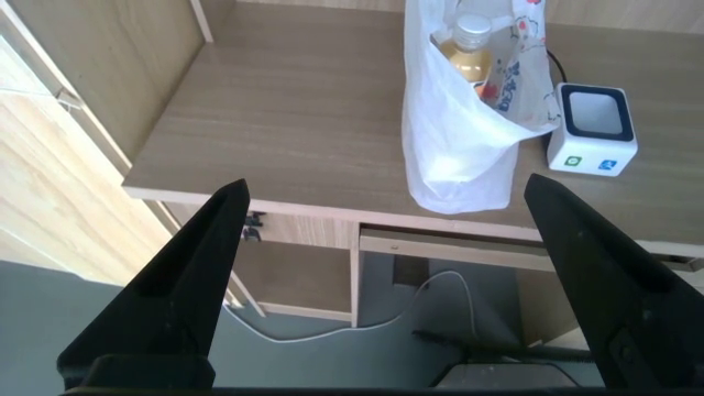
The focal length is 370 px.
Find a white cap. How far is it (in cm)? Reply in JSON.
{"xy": [473, 25], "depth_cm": 36.8}
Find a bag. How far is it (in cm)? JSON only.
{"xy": [463, 132], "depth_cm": 30.6}
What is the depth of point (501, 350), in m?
1.002
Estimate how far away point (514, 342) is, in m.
1.012
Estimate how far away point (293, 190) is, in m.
0.459
